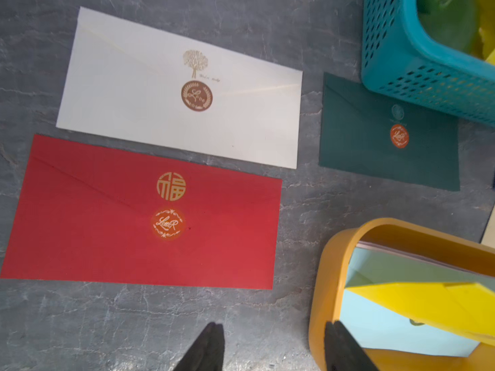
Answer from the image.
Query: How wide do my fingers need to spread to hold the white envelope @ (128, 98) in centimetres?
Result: 10.8 cm or so.
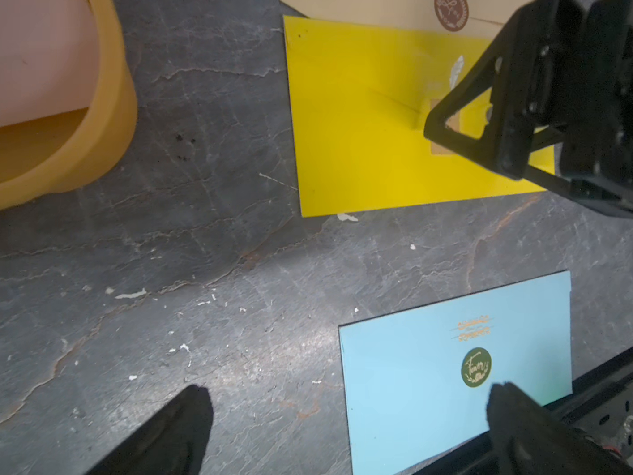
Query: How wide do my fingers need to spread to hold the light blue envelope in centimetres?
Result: 11.1 cm or so.
